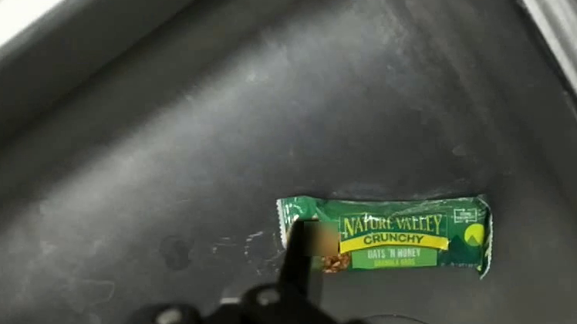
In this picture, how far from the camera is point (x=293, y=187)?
about 362 millimetres
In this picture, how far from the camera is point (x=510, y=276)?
about 358 millimetres
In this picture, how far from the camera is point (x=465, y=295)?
about 367 millimetres
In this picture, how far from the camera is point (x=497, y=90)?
about 328 millimetres
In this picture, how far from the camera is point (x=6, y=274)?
about 391 millimetres
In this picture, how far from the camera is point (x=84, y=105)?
about 360 millimetres
